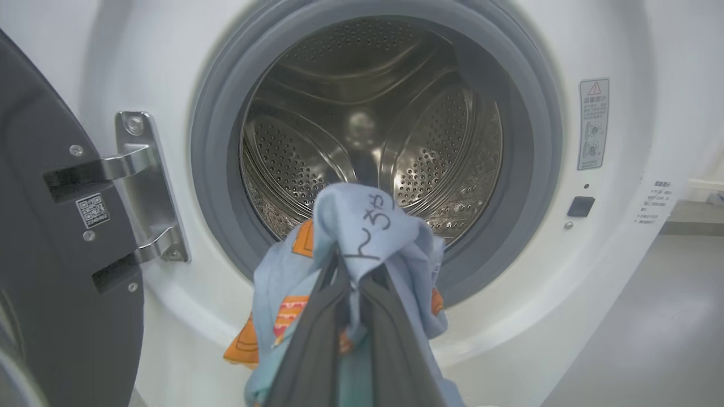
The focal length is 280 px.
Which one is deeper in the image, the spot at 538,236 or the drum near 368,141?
The drum near 368,141
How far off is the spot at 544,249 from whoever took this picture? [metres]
0.30 m
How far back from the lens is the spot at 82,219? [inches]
7 in
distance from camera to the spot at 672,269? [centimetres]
100 cm
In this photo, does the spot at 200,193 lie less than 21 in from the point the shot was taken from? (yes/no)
Yes
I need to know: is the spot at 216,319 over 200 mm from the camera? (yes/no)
Yes
